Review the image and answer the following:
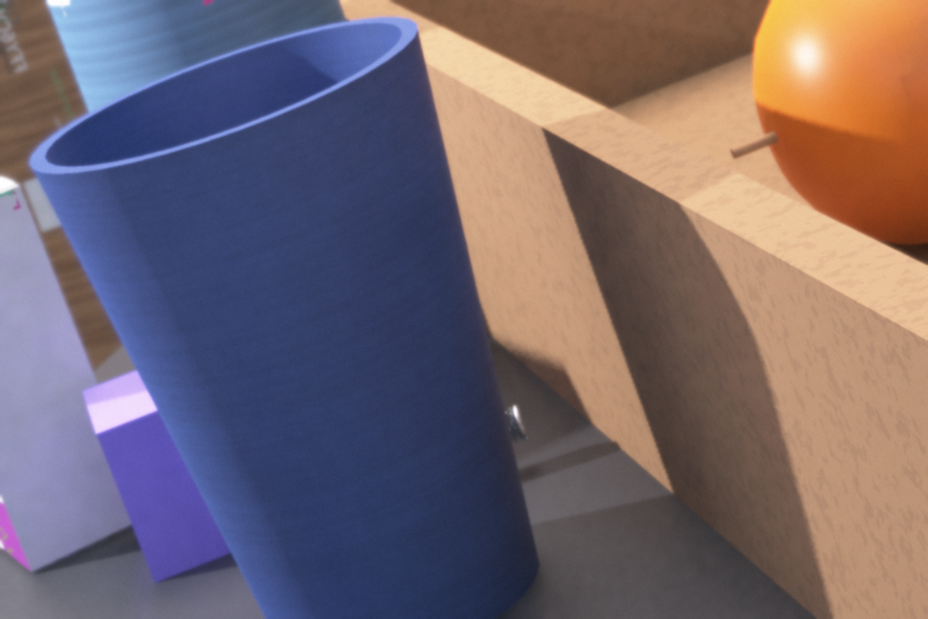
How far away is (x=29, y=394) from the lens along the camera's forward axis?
0.621 m

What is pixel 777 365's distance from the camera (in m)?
0.437

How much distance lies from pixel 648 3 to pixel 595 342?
0.950 ft

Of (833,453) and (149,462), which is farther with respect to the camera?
(149,462)

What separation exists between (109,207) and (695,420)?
4.32 inches

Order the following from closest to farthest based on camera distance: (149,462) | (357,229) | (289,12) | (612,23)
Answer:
(357,229)
(149,462)
(289,12)
(612,23)

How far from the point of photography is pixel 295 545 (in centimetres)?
50.8

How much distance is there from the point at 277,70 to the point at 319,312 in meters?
0.071

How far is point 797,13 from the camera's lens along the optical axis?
1.984ft

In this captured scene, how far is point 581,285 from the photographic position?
556mm

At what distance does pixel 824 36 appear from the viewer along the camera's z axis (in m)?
0.597

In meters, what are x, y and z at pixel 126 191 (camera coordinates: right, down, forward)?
(-0.057, -0.020, 0.483)

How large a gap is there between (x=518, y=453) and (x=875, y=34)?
114mm

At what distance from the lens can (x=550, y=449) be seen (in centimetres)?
59.4

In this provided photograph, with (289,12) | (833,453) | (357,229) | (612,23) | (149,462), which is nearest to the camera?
(833,453)

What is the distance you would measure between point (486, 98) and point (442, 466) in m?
0.099

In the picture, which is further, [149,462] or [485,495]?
[149,462]

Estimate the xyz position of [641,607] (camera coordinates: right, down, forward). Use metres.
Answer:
(0.031, 0.053, 0.503)

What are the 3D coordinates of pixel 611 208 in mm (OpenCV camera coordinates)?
(26, -18, 505)

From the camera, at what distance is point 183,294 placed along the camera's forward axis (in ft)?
1.605

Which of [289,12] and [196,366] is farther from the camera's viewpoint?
[289,12]

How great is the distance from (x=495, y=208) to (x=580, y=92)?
230 mm

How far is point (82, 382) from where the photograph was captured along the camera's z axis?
0.625 metres
